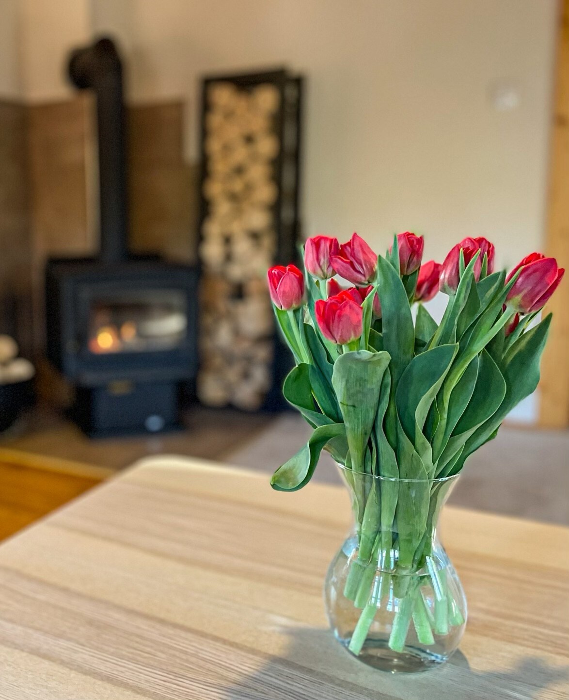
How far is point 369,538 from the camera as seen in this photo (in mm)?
687

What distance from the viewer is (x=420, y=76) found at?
10.2 feet

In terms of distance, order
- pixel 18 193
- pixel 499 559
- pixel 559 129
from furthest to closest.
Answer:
1. pixel 18 193
2. pixel 559 129
3. pixel 499 559

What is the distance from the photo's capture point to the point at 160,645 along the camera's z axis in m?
0.74

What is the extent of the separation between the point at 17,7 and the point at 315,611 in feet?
11.9

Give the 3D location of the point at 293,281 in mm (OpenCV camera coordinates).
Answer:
(9, -68, 672)

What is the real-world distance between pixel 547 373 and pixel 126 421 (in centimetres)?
199

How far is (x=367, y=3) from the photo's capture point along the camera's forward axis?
3.13 meters

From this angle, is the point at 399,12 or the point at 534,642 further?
the point at 399,12

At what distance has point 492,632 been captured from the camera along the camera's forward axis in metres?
0.77

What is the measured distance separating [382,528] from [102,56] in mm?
2989

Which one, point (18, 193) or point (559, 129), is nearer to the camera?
point (559, 129)

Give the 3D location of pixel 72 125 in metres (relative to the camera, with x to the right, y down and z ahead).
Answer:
(-1.08, -1.14, 3.44)

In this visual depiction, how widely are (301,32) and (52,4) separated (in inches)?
49.8

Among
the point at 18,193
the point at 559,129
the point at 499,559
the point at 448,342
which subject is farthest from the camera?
the point at 18,193

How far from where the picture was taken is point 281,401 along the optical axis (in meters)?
3.48

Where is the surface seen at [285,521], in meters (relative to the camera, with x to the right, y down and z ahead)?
(0.00, 0.26, 1.03)

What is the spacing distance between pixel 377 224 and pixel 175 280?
3.37 feet

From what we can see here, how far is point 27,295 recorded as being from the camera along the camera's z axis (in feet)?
11.9

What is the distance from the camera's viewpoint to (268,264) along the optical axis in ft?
10.9

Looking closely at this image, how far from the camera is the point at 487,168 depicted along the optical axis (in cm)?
308

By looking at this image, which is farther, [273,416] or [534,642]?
[273,416]

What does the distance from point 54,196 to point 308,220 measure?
1.34 m
